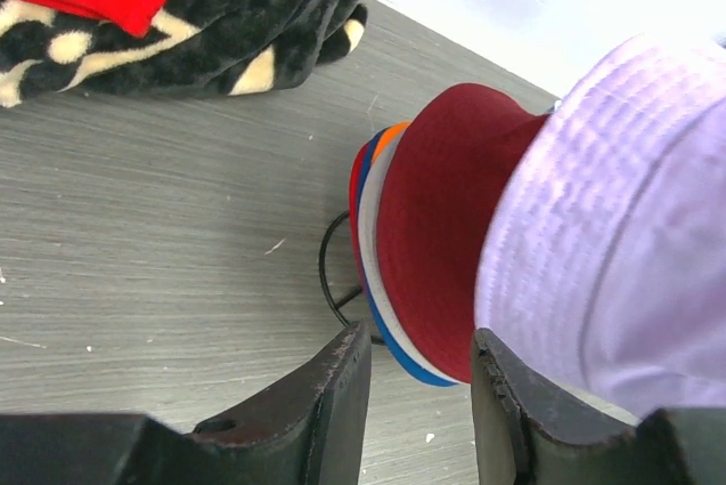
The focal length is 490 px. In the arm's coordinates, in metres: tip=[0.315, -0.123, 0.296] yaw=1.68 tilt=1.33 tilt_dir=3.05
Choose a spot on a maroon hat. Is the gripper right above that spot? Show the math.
Maroon hat: pixel (466, 139)
Spot straight below the gripper: (166, 413)
Error right in the image ≈ 0.107 m
Error up in the image ≈ 0.172 m
Image right, in the arm's axes = (cos(yaw), sin(yaw)) = (cos(1.68), sin(1.68)) = (-0.109, 0.994)
Image up, in the arm's axes = (-sin(yaw), cos(yaw)) = (-0.994, -0.109)
Move = error right × image right + error up × image up = 0.107 × (-0.109, 0.994) + 0.172 × (-0.994, -0.109) = (-0.183, 0.088) m
New position = tip + move = (0.315, -0.123) + (-0.183, 0.088) = (0.132, -0.035) m
Distance to move = √((-0.183)² + 0.088²) = 0.203 m
Lined up (within 0.02 m)? 0.203 ≥ 0.02, so no
